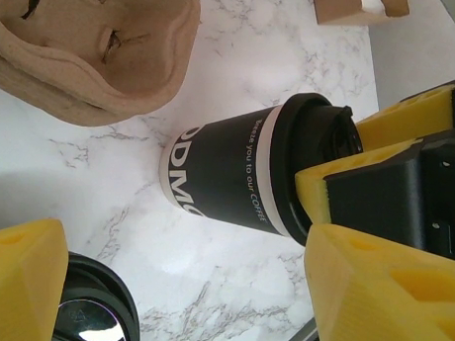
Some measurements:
Q1. Looking through the camera, which side of the takeout coffee does the brown cup carrier sit on, left or right?
(1) right (2) left
A1. 2

Q2. A graduated filter darkens the photo progressively toward its bottom edge. Which of the brown cup carrier or the takeout coffee gets darkened more?
(1) the takeout coffee (2) the brown cup carrier
A2. 1

Q3. From the camera's view, does putting your hand on the right side of the brown cup carrier and pushing move the brown cup carrier toward the takeout coffee?
(1) yes (2) no
A3. 2

